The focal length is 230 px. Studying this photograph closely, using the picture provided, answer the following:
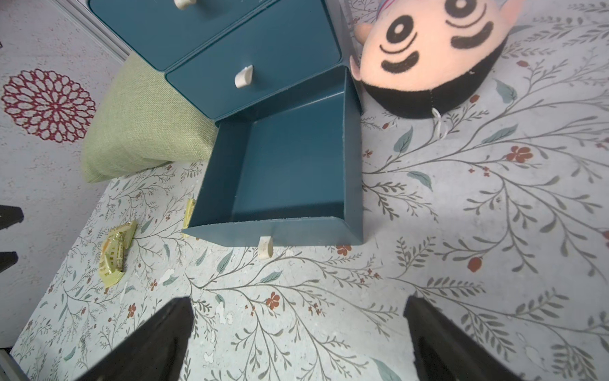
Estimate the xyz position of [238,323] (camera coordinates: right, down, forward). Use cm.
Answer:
(-7.0, 13.2, 24.7)

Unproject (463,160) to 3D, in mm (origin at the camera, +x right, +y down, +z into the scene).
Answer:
(144, -26, 213)

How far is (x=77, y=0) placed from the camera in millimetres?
580

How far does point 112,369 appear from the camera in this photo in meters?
0.061

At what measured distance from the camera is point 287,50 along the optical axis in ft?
0.713

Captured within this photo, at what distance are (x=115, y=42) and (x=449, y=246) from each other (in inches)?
37.56

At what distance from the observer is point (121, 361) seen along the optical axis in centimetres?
6.3

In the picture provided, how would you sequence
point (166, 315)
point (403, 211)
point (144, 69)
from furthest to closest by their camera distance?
point (144, 69) > point (403, 211) > point (166, 315)

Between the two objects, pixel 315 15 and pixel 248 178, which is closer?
pixel 315 15

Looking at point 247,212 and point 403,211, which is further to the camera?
point 247,212

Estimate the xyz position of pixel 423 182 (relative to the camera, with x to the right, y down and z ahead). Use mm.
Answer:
(112, -7, 220)

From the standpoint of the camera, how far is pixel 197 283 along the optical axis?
299 mm

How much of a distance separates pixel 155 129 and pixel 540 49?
0.469 meters

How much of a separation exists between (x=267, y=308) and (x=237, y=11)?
0.851 feet

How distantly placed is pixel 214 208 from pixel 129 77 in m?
0.295

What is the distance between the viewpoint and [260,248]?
0.226 meters

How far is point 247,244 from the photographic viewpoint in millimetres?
278

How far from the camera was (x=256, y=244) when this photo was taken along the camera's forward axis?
26.9 cm

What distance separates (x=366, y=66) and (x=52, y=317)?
0.676 m

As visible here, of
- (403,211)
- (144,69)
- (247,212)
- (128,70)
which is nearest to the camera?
(403,211)

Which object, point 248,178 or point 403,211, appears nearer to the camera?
point 403,211

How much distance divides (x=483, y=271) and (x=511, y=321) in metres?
0.030

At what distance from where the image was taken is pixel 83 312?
1.290 ft
